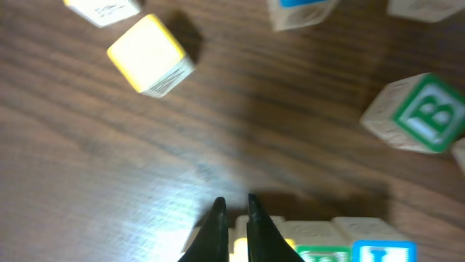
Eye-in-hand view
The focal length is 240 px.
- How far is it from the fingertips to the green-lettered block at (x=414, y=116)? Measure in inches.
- 4.0 in.
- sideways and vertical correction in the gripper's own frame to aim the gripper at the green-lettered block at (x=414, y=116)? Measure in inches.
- Right by 3.6 in, up by 1.2 in.
